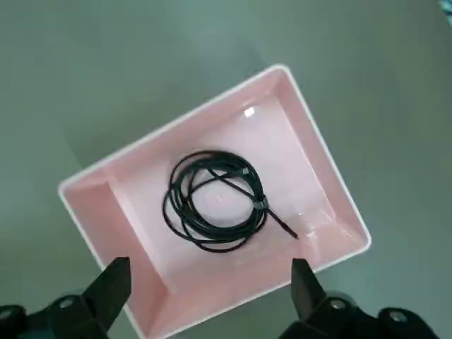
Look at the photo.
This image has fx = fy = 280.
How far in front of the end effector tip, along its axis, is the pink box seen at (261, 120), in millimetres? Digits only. 274
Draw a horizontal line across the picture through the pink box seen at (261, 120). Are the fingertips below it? yes
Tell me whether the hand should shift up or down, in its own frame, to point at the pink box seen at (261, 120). up
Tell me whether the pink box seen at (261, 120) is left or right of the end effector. right
